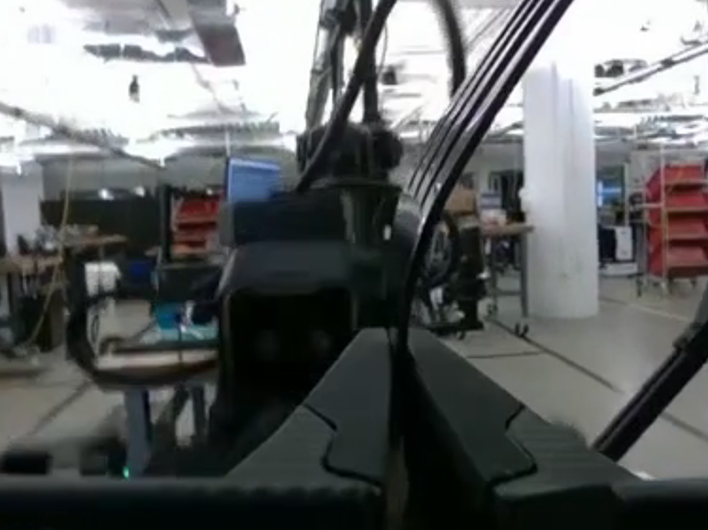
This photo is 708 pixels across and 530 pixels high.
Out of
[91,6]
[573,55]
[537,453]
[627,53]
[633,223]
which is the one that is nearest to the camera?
[537,453]

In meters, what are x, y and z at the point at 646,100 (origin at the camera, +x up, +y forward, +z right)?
(1.473, 5.465, 2.620)

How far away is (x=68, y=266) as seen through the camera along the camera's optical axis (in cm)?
526.5

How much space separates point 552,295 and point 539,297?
11.3 cm

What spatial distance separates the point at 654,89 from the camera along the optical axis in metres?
5.429

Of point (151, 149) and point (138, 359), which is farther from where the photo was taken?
point (151, 149)

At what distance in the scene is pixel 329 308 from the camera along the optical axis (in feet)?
0.686

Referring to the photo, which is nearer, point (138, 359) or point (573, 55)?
point (138, 359)

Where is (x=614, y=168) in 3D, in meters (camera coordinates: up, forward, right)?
(0.895, 5.675, 2.413)

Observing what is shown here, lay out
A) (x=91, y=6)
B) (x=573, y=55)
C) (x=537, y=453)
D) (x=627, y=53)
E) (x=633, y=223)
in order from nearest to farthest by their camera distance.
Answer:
1. (x=537, y=453)
2. (x=91, y=6)
3. (x=573, y=55)
4. (x=627, y=53)
5. (x=633, y=223)

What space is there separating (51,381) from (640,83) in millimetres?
5418

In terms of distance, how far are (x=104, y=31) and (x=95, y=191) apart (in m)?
1.378

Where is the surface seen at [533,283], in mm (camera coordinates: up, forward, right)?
(-158, 5222, 1520)

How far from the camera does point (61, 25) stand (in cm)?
472.2

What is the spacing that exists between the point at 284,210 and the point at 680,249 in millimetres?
6073

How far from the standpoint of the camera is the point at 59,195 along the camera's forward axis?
5.480 meters

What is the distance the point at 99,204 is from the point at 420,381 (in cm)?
575.5

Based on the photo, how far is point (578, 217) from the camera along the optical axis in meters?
5.035

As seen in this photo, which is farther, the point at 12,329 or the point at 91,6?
the point at 12,329

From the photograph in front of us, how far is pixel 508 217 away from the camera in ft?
17.944

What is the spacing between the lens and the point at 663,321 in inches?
195.39

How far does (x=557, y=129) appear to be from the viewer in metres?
4.958

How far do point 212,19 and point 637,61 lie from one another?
3.659 m
